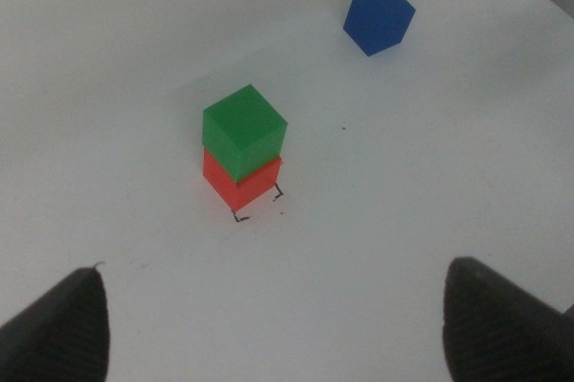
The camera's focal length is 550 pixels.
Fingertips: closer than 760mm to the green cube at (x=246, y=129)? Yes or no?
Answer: yes
